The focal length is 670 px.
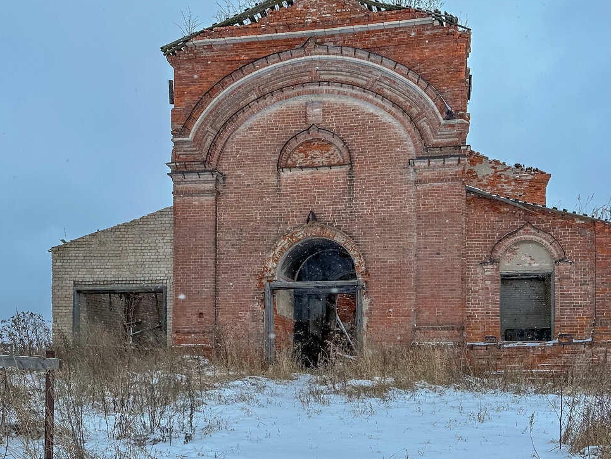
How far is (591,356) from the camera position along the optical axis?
40.9 feet

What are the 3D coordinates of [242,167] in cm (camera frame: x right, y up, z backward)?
(-134, 133, -1428)

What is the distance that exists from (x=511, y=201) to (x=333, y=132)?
3857 millimetres

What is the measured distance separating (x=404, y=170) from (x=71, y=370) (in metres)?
7.22

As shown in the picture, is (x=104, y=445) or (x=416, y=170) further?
(x=416, y=170)

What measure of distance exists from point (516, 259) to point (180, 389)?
742cm

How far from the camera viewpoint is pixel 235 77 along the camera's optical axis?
14.2 meters

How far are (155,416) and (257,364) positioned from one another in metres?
5.77

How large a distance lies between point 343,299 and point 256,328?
20.3 ft

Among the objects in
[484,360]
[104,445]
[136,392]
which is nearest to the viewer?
[104,445]

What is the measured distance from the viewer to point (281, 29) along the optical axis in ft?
45.9

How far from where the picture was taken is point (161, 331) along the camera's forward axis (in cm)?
1508

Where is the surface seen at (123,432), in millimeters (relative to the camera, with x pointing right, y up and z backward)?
(-1771, -1970, -6584)

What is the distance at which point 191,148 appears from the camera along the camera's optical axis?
14.4 metres

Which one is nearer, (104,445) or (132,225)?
(104,445)

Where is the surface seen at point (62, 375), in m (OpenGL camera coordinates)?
(-3.28, -1.97, -9.12)

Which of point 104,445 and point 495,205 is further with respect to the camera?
point 495,205

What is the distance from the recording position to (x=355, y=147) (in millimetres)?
13755

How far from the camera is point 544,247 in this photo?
43.4ft

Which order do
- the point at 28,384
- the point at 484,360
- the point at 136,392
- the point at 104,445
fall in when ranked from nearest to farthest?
the point at 104,445, the point at 136,392, the point at 28,384, the point at 484,360

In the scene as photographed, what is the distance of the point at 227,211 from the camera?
14.2 metres

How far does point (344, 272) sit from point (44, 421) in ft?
42.0

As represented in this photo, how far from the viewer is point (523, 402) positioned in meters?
9.57
